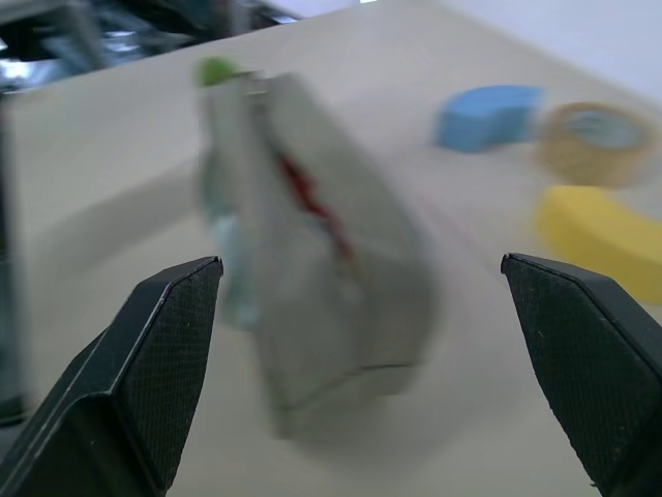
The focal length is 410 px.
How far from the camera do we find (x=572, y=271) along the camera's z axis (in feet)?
0.26

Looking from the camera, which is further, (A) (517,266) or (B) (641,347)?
(A) (517,266)

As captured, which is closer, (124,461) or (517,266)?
(124,461)

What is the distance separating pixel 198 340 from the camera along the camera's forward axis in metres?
0.09

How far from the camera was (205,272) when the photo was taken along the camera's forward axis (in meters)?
0.09

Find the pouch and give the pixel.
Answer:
(321,259)

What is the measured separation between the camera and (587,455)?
7.0cm

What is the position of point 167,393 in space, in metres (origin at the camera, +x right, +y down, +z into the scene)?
(-0.027, 0.025, 0.069)

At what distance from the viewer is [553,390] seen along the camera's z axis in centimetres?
8.0

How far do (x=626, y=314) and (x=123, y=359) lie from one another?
0.08 m

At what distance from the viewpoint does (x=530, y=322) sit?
9.0cm

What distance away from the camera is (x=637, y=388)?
2.31 inches

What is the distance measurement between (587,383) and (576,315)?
0.01m

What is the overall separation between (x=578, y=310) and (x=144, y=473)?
0.257 feet

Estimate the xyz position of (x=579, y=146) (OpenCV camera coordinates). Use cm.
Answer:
(27.5, -11.0, 43.8)

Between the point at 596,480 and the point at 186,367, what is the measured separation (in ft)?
0.24

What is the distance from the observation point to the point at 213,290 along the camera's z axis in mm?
100
